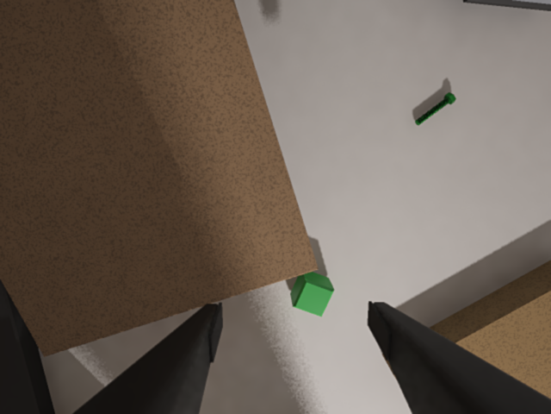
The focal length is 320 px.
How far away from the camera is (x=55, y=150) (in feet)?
0.48

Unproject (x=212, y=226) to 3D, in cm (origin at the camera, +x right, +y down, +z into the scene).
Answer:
(-3.1, 1.0, 15.8)

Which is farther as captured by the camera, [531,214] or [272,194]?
[531,214]

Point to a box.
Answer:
(136,166)

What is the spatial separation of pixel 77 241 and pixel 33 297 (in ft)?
0.13

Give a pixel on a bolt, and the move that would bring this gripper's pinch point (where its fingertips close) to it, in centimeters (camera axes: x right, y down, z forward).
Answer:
[436,108], offset (9.0, -10.5, 6.0)

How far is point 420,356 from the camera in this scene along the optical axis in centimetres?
9.2

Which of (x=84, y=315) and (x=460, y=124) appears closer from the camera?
(x=84, y=315)

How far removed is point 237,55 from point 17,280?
0.500ft

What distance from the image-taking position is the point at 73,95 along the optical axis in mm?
143

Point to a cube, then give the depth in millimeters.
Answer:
(312, 292), 202 millimeters

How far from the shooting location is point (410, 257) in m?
0.22

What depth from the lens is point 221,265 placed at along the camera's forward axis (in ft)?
0.53

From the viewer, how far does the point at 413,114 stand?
7.93 inches

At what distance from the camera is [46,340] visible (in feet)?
0.55

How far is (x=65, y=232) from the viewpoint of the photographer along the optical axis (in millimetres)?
156

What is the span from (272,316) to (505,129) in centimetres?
19.7

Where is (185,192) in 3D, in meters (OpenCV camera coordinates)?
(-0.043, -0.007, 0.154)

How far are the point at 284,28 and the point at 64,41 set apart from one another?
113mm

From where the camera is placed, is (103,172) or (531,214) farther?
(531,214)
